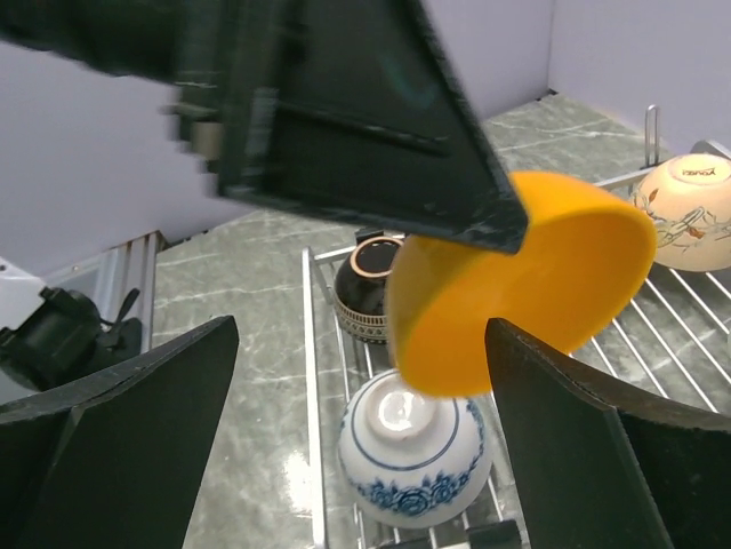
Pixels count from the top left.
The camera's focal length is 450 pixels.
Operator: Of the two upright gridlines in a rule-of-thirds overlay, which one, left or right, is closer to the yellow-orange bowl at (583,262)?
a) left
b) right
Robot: b) right
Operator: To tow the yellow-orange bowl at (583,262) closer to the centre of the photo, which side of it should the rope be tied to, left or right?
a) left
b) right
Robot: a) left
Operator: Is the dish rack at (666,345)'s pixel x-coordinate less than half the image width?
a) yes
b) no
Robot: b) no
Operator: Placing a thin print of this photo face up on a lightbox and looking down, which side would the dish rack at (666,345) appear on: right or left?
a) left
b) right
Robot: b) right
